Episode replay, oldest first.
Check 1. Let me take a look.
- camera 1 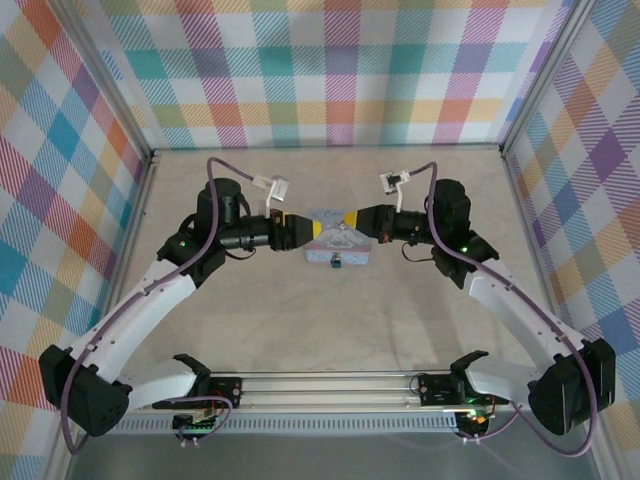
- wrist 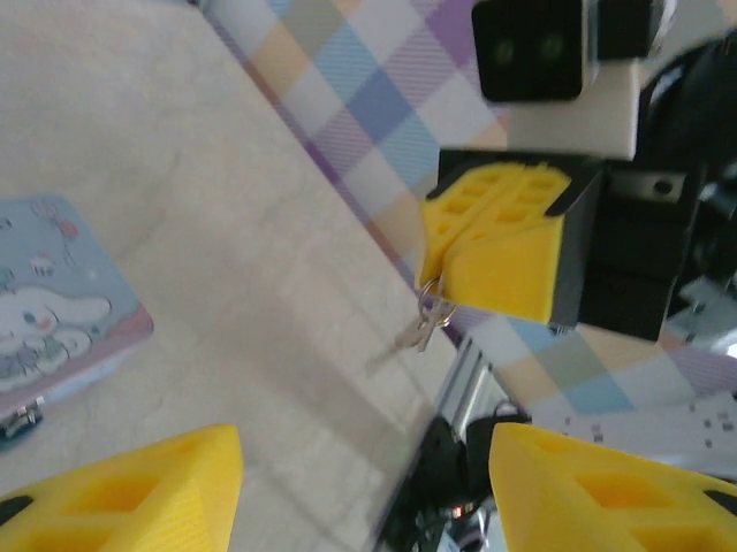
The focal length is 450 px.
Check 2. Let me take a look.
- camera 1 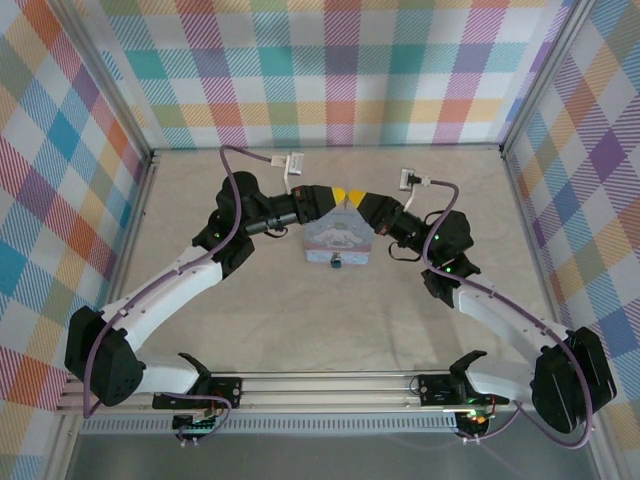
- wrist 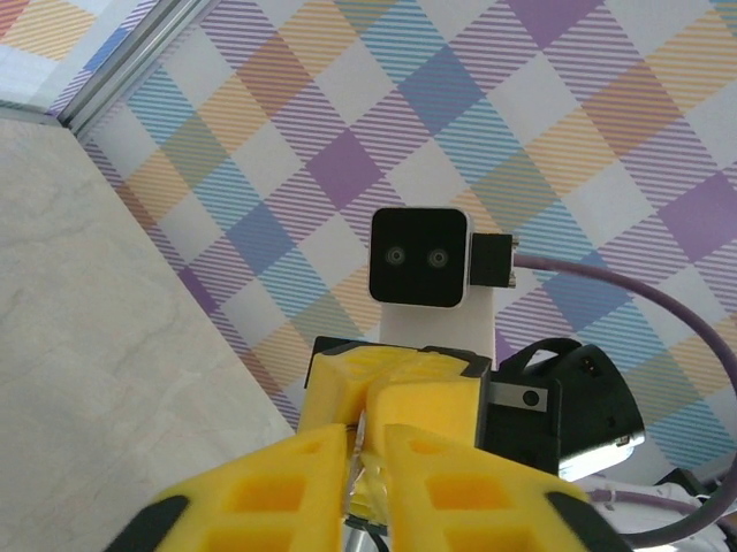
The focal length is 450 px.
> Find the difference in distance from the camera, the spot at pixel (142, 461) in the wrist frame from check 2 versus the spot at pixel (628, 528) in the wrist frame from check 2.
15.2 centimetres
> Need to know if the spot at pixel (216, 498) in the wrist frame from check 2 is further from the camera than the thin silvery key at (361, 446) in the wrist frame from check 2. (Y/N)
N
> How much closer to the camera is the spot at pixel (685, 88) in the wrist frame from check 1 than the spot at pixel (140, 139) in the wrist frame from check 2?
52.8 centimetres
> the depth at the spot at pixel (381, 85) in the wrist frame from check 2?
65.0 centimetres
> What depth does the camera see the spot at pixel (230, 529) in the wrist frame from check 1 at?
8.6 centimetres
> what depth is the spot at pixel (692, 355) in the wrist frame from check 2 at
62.3 centimetres
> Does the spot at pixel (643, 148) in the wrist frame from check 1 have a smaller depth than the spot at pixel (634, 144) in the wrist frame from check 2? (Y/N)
Y
